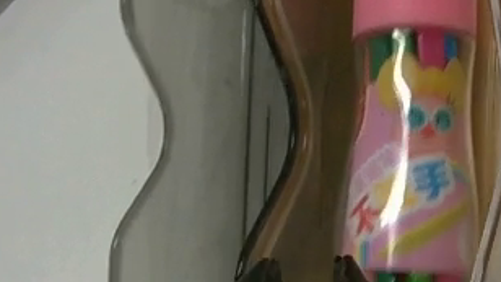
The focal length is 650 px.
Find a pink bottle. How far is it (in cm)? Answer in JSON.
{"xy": [409, 230], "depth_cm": 19.8}
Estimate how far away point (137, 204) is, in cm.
27.3
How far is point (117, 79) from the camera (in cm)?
36.4
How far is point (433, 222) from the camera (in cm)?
19.5
